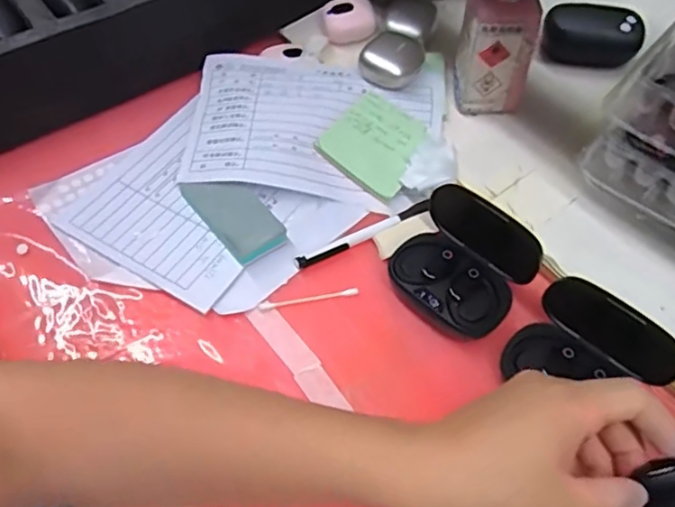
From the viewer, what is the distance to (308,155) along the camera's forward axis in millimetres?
487

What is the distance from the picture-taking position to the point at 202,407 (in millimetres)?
301

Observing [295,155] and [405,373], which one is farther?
[295,155]

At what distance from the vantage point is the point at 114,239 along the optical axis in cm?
45.0

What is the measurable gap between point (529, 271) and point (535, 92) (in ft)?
0.697

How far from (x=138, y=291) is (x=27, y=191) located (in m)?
0.126

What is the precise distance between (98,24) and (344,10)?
219 mm

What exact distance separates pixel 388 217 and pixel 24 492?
29.7 centimetres

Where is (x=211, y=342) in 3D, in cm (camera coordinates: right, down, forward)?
(-8.6, 6.0, 41.0)

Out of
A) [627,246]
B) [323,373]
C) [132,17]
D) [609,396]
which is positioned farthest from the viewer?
[132,17]

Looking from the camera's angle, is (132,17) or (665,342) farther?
(132,17)

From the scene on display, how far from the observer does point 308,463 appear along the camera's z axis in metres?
0.287

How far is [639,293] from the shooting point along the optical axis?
0.429m

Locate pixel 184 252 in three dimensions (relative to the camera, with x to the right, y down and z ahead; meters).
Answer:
(-0.113, -0.001, 0.446)

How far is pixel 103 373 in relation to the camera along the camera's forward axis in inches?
12.12

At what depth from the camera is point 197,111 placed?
1.697ft

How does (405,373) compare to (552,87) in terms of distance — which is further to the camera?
(552,87)

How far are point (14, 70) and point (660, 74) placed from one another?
1.531 ft

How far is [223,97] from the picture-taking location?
1.686 feet

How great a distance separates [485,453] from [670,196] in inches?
9.54

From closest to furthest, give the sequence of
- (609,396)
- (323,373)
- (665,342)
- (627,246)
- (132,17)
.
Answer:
(609,396), (665,342), (323,373), (627,246), (132,17)

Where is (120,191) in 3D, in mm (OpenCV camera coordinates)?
(-172, -49, 477)

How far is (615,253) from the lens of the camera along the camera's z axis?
1.464 ft
